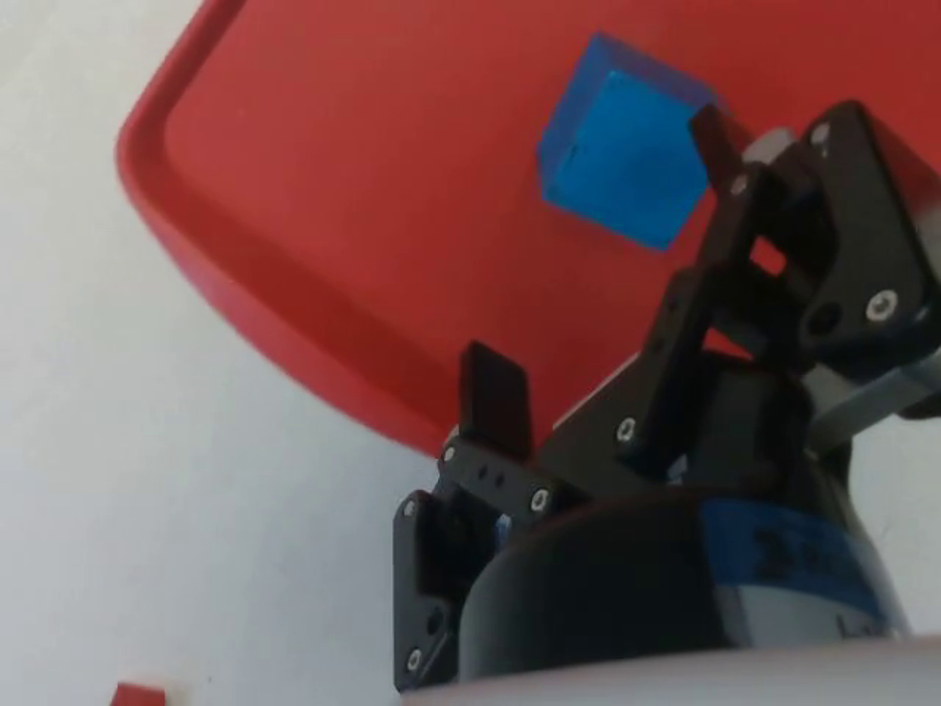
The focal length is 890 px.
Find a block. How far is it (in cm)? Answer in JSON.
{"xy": [624, 141], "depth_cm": 29.0}
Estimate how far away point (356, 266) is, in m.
0.375
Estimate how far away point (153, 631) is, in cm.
52.1
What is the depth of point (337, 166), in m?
0.349
